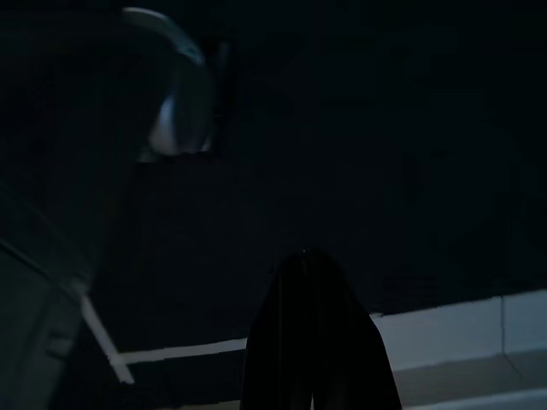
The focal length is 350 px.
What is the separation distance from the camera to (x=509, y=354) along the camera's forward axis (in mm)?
851

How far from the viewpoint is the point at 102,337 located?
0.807 metres

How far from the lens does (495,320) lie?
2.481 ft

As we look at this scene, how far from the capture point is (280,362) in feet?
0.223

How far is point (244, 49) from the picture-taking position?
0.559 m

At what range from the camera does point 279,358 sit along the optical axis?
6.8cm

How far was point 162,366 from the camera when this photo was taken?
861mm

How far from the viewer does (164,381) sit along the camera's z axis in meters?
0.871
